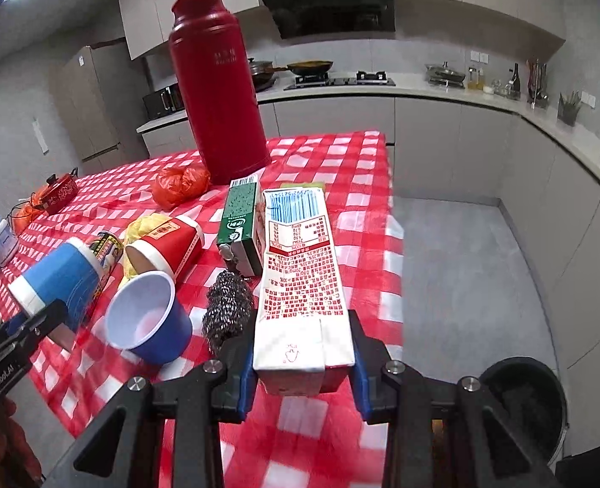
lens-to-steel scourer at (227, 309) distance: 0.195m
the red cup at (168, 246) distance from lens: 0.256m
larger camera distance the spot at (313, 416) or the orange bag at (180, 184): the orange bag at (180, 184)
closer to camera (the red-and-white drink carton at (299, 280) vs the green carton at (240, 220)): the red-and-white drink carton
further back: the can at (108, 248) or the red thermos at (218, 106): the red thermos
the spot at (235, 303) z distance from camera: 0.199m
